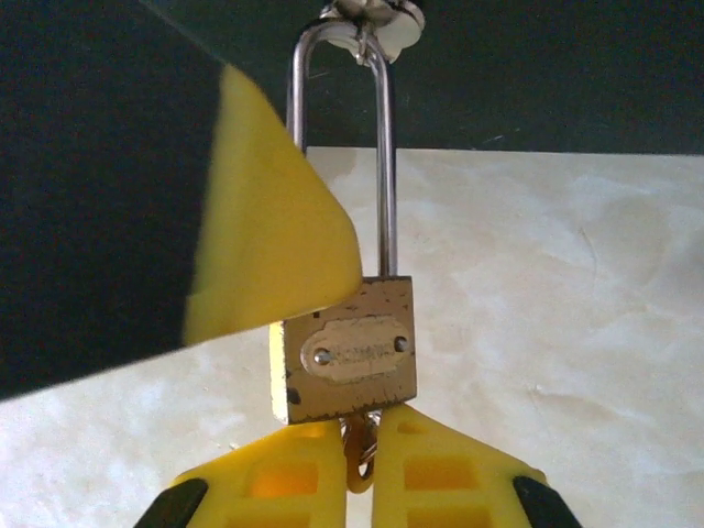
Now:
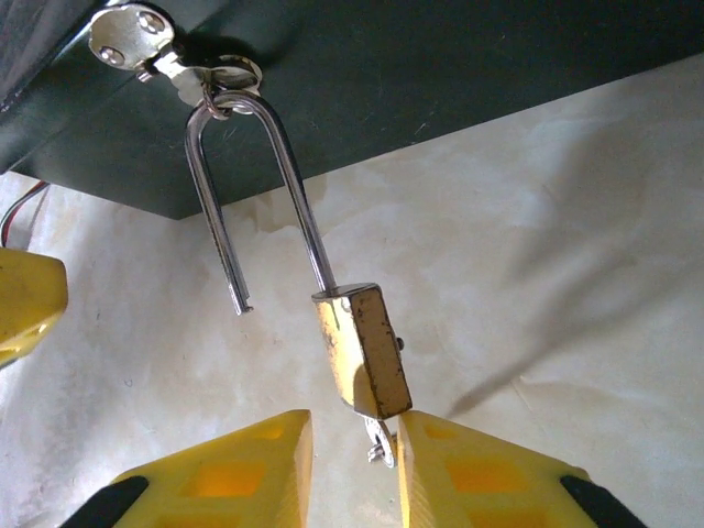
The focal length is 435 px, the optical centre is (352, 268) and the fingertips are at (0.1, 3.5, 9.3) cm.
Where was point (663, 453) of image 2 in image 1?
[646, 460]
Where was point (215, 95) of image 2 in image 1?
[365, 35]
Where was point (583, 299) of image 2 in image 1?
[599, 330]
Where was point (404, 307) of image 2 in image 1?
[429, 304]
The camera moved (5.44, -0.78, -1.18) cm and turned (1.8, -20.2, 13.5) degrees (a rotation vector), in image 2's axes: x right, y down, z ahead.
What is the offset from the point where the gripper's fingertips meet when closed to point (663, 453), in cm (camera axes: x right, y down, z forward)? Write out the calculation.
Same point in image 1: (646, 460)
Lens distortion: small
Without the rotation = (646, 460) rotated by (-1.8, 20.2, -13.5) degrees = (1032, 435)
Parallax in x = 1032 - 663 = 369 px
Pixels from centre = 1032 - 352 = 680 px
Depth = (focal length * move right - pixels from centre * move ahead) / parallax = (435 * 5.44 - 680 * (-1.18)) / 369 = (2366.4 - (-802.4)) / 369 = 3168.8 / 369 = 8.6 cm
Right of the camera ~ 6.3 cm
Down from the camera ~ 3.7 cm
From the fingertips = (right, down, depth) - fingertips = (6.3, 3.7, 8.6) - (0.1, 3.5, 9.3) = (6.2, 0.2, -0.7) cm
Would the fingertips close on that exact spot? no
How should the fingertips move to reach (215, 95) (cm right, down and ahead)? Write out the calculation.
Same point in image 1: (365, 35)
Lens distortion: small
Without the rotation = (365, 35) rotated by (-1.8, 20.2, -13.5) degrees = (466, 26)
Parallax in x = 466 - 215 = 251 px
Pixels from centre = 466 - 352 = 114 px
Depth = (focal length * move right - pixels from centre * move ahead) / parallax = (435 * 5.44 - 114 * (-1.18)) / 251 = (2366.4 - (-134.52)) / 251 = 2500.92 / 251 = 10.0 cm
Right of the camera = (x - centre x) * depth / focal length = (215 - 352) * 10.0 / 435 = -3.1 cm
Down from the camera = (y - centre y) * depth / focal length = (95 - 268) * 10.0 / 435 = -4.0 cm
From the fingertips = (right, down, depth) - fingertips = (-3.1, -4.0, 10.0) - (0.1, 3.5, 9.3) = (-3.2, -7.5, 0.7) cm
Would the fingertips close on that exact spot? no
